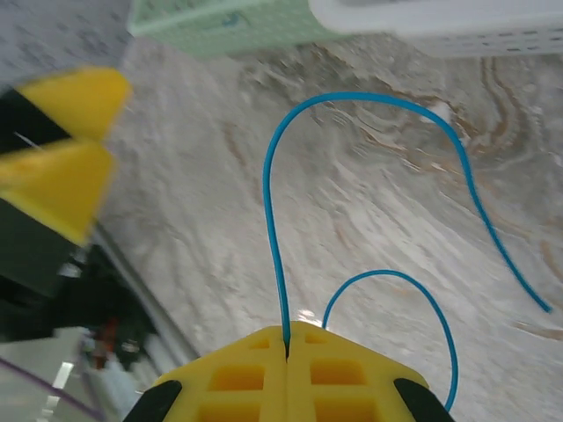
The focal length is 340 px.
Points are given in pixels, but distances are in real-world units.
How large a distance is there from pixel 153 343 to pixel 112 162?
0.311 meters

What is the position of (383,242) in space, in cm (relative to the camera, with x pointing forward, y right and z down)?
(25.0, 7.4, 2.2)

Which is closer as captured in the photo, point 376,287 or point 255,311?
point 376,287

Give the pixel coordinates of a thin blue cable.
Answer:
(266,193)

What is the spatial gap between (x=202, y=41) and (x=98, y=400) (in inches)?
18.35

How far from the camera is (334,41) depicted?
30.7 centimetres

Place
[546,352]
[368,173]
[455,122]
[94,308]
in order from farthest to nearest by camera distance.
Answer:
[94,308], [368,173], [455,122], [546,352]

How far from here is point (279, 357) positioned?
2.85 inches

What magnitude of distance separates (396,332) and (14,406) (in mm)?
562

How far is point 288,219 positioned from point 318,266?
0.052m

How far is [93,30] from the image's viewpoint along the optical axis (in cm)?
57.3

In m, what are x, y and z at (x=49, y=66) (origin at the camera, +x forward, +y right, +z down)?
(0.553, -0.379, -0.236)

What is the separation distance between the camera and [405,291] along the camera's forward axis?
23.5 cm

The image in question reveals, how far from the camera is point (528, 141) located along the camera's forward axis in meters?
0.207

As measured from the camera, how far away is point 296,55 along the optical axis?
13.10 inches

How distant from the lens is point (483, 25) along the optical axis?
0.136m

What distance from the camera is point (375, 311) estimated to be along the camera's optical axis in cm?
24.6

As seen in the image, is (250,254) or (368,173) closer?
(368,173)
